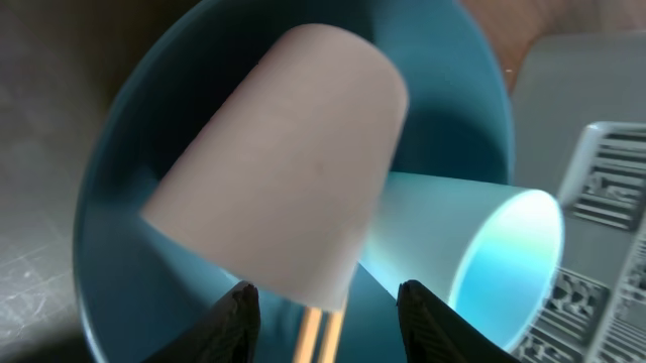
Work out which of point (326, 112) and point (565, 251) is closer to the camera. point (326, 112)
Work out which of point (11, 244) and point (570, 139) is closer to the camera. point (11, 244)
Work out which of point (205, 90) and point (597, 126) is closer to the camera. point (205, 90)
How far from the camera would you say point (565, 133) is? about 8.6 inches
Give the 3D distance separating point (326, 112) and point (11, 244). about 4.8 inches
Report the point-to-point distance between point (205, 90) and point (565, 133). about 9.0 inches
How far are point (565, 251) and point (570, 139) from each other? about 2.9 inches
